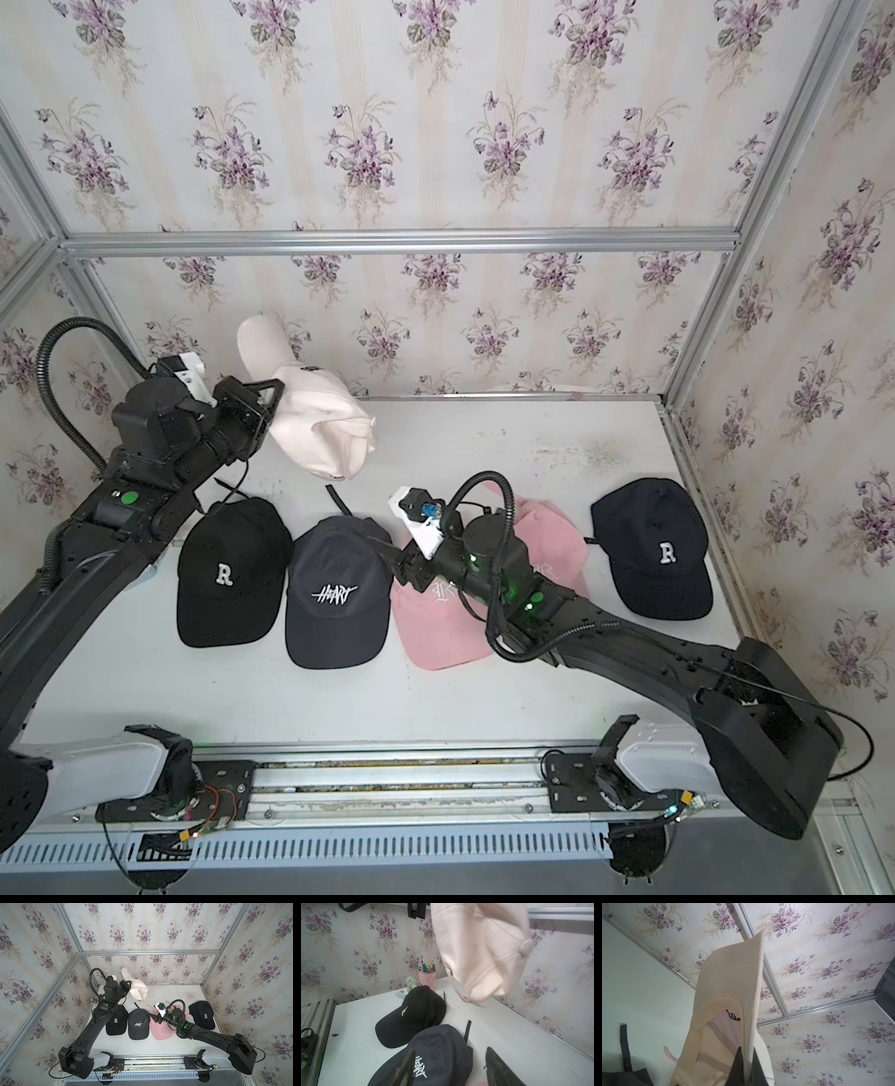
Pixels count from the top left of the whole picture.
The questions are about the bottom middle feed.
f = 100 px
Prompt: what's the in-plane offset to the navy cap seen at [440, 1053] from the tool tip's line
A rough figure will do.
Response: Needs 0.02 metres left and 0.16 metres down to point at the navy cap seen at [440, 1053].

